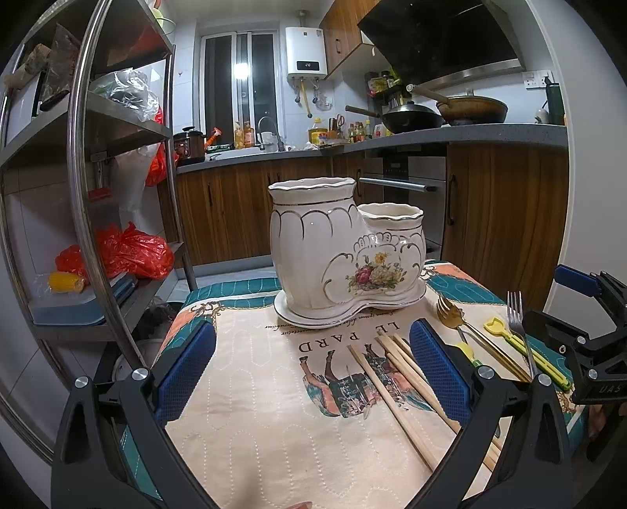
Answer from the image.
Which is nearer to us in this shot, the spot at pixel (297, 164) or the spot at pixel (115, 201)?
spot at pixel (115, 201)

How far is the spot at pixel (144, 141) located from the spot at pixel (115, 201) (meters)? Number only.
0.227

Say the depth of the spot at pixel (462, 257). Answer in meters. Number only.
0.610

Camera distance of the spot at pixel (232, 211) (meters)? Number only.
1.519

